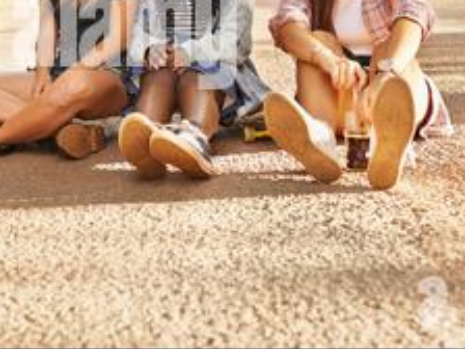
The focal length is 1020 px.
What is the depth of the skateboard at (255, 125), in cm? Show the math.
Edges: (253, 113), (262, 141)
Actual size ~ 12.6 cm
Apparent size = sqrt((262 - 253)**2 + (141 - 113)**2) = 29 px
Depth = focal length * actual size / apparent size = 1020 * 12.6 / 29 = 443.2 cm
